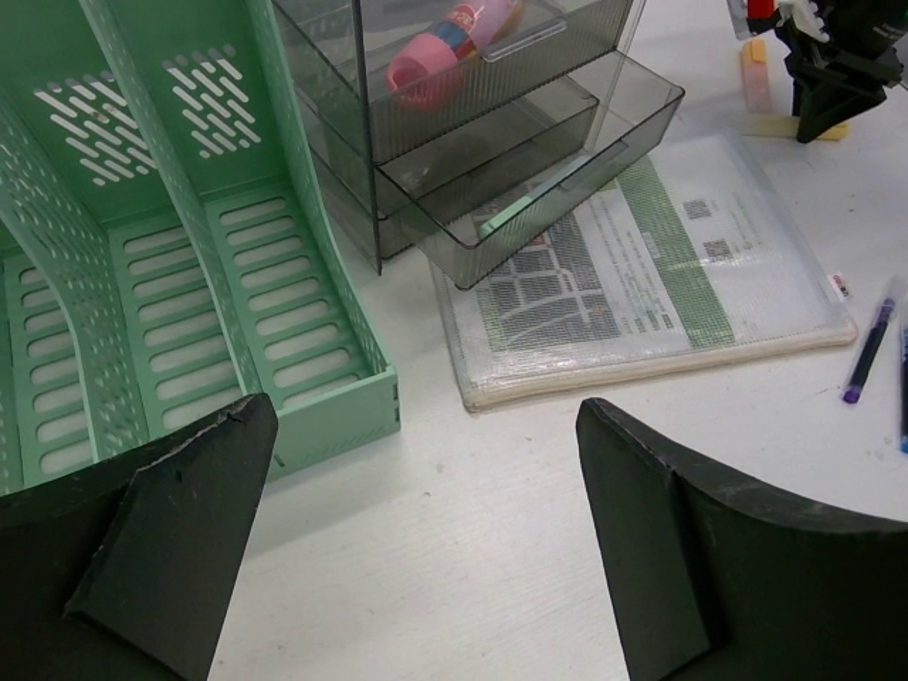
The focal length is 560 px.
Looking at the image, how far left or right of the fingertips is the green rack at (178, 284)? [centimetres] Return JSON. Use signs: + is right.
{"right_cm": -20.7}
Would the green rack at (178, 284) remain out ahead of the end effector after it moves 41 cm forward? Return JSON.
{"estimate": false}
